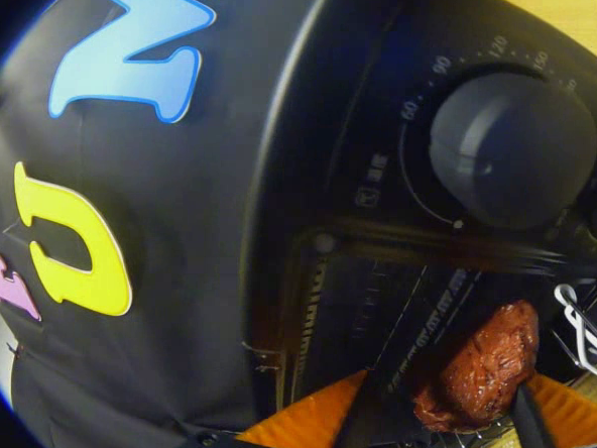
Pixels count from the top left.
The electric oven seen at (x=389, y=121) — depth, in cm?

5.6

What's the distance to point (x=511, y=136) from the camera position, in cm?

4.2

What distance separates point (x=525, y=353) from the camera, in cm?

8.9

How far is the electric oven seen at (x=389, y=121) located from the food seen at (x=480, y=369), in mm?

112

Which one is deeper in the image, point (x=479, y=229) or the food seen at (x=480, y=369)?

food seen at (x=480, y=369)

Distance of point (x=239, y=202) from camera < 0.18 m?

No.

